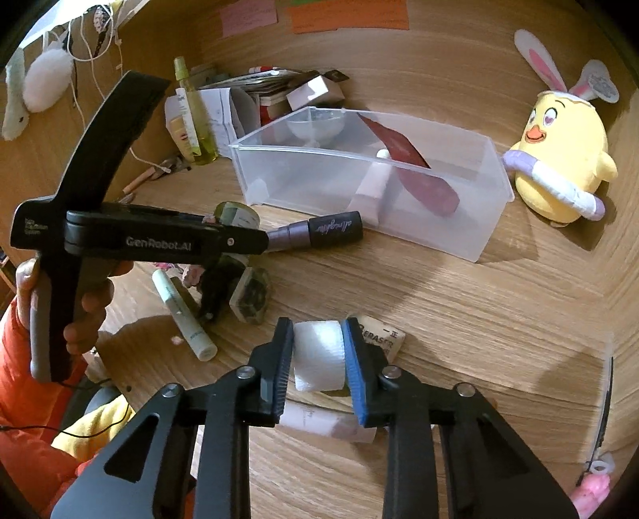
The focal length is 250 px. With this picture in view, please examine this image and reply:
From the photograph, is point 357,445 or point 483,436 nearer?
point 483,436

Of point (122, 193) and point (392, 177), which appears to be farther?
point (122, 193)

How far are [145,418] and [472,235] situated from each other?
8.77 inches

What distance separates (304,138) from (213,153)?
196mm

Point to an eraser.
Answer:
(383, 341)

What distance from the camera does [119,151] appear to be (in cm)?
8.2

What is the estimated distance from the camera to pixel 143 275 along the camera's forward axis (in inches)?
8.54

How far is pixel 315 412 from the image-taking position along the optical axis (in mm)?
112

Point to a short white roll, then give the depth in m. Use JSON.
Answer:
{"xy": [318, 359], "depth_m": 0.111}

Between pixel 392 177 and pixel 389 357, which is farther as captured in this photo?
pixel 392 177

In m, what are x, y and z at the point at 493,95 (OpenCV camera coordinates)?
(0.271, -0.258, 0.231)

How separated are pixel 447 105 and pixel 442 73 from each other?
5.7cm

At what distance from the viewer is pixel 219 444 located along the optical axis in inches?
1.81

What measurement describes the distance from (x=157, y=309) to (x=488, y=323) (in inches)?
10.61

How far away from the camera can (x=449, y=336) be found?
0.478ft

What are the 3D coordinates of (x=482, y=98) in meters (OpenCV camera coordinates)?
(0.256, -0.255, 0.247)

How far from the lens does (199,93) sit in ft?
1.021

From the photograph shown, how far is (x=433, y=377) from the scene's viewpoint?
12.9 centimetres

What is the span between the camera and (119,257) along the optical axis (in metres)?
0.085
